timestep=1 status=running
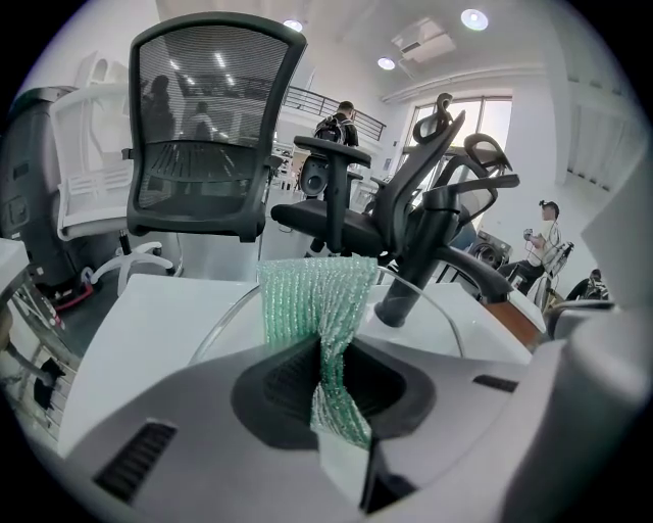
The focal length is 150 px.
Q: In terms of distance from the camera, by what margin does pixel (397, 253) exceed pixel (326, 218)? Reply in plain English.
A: Pixel (397, 253) sits deeper in the scene than pixel (326, 218), by 8.8 cm.
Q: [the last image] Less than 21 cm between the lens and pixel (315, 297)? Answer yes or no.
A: Yes
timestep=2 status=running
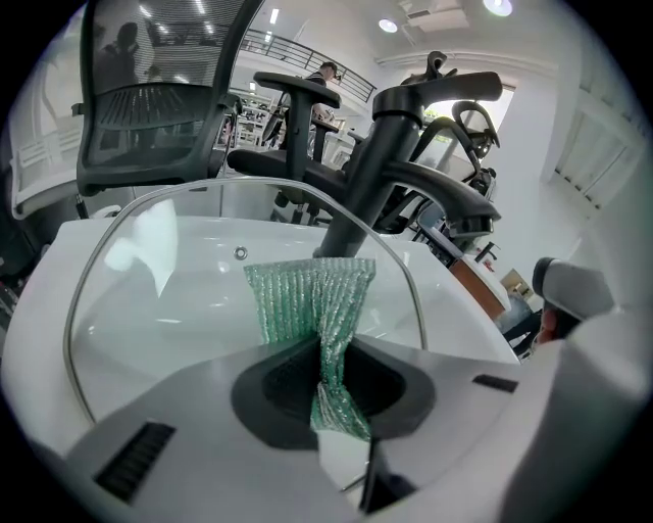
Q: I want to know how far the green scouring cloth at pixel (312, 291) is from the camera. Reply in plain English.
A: Measured from the camera, the green scouring cloth at pixel (312, 291) is 9.8 cm away.
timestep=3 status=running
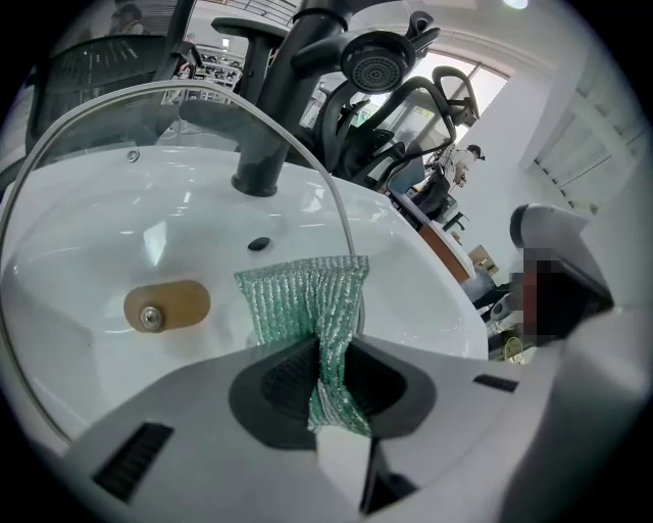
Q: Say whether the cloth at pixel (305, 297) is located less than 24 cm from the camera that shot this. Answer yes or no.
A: Yes
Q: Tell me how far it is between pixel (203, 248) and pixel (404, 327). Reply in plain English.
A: Straight-line distance, pixel (203, 248) to pixel (404, 327): 31.7 cm.
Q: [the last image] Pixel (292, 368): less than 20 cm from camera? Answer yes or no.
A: Yes
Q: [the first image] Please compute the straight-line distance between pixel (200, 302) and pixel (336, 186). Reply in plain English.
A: Measured point to point, pixel (200, 302) and pixel (336, 186) are 43.7 cm apart.
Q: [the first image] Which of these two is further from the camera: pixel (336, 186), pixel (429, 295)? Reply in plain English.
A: Of pixel (336, 186) and pixel (429, 295), the one farther from the camera is pixel (336, 186).
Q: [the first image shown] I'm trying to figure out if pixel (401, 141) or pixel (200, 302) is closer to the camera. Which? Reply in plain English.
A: Out of pixel (401, 141) and pixel (200, 302), closest to the camera is pixel (200, 302).
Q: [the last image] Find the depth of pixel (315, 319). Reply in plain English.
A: The distance from the camera to pixel (315, 319) is 9.7 cm.
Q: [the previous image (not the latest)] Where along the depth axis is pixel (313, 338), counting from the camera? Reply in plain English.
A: The camera depth at pixel (313, 338) is 9.4 cm.
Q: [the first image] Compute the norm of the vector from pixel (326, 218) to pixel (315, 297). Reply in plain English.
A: The direct distance between pixel (326, 218) and pixel (315, 297) works out to 42.7 cm.
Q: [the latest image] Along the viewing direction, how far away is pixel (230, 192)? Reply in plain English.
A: The depth of pixel (230, 192) is 11.7 cm.
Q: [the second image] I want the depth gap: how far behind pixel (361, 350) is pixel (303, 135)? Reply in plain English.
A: From the viewpoint, pixel (303, 135) is farther than pixel (361, 350) by approximately 26.1 cm.
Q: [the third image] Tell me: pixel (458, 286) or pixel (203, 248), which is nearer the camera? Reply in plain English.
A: Comparing how far pixel (458, 286) and pixel (203, 248) are from the camera, the nearer is pixel (203, 248).
